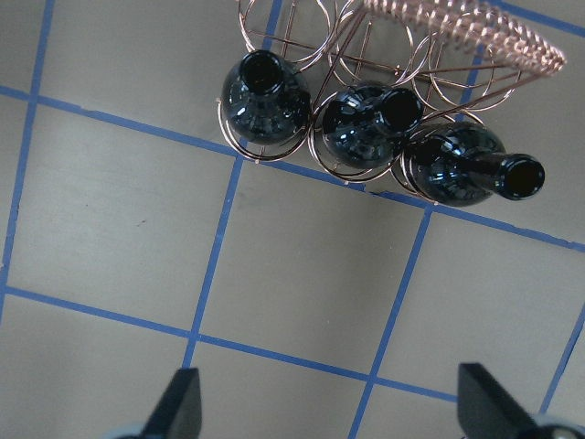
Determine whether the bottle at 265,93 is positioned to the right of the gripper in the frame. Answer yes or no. no
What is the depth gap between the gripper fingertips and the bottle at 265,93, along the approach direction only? 0.096 meters
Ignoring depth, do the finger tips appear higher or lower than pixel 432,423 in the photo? higher
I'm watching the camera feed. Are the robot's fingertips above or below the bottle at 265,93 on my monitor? below
